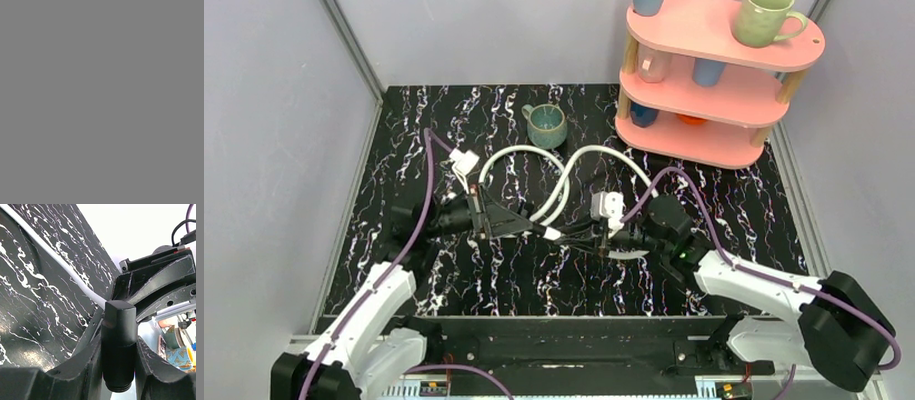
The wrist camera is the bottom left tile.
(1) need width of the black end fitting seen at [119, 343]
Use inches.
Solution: roughly 0.9 in
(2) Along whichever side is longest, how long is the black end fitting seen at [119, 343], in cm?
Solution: I'd say 6.6 cm.
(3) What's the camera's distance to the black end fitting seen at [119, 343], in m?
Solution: The black end fitting seen at [119, 343] sits about 0.116 m away.
